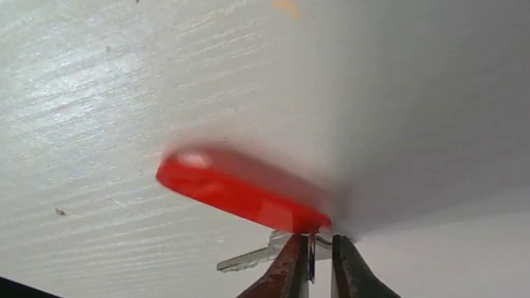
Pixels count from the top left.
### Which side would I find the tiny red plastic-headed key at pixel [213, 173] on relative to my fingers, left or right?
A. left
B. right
A.

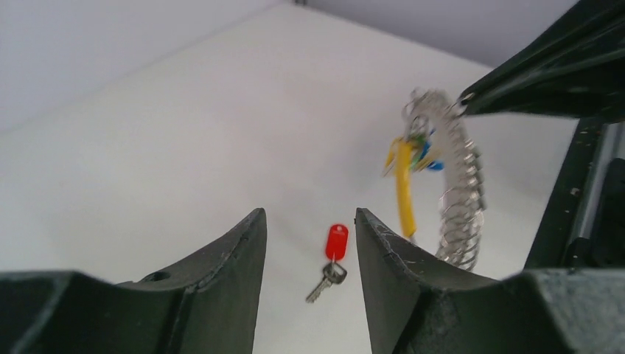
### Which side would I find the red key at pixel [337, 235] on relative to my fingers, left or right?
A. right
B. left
A.

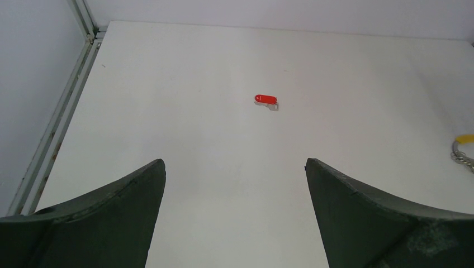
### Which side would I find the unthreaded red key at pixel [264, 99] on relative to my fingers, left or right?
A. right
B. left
A.

